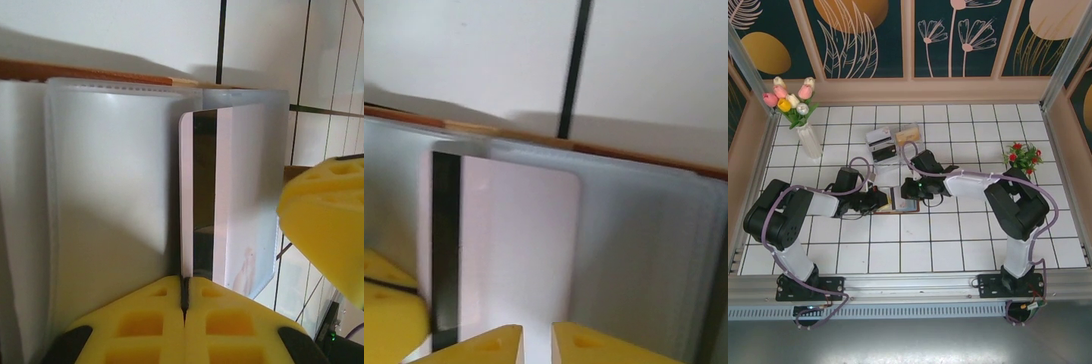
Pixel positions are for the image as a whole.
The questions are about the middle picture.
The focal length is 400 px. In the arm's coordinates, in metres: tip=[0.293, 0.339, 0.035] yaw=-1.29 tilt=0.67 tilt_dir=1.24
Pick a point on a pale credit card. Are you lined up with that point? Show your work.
Pale credit card: pixel (518, 245)
Spot straight below the gripper: (565, 323)
Gap right in the picture ≈ -0.013 m
Gap up in the picture ≈ 0.019 m
Picture right, in the arm's axes = (cos(yaw), sin(yaw)) = (cos(-1.29), sin(-1.29)) = (0.277, -0.961)
Picture up, in the arm's axes = (-sin(yaw), cos(yaw)) = (0.961, 0.277)
Move = gap right × picture right + gap up × picture up = -0.013 × (0.277, -0.961) + 0.019 × (0.961, 0.277) = (0.015, 0.018) m
Target = tip + move = (0.293, 0.339) + (0.015, 0.018) = (0.308, 0.357) m
Length of the move = √(0.015² + 0.018²) = 0.023 m
Lined up (within 0.02 m)? 0.023 ≥ 0.02, so no
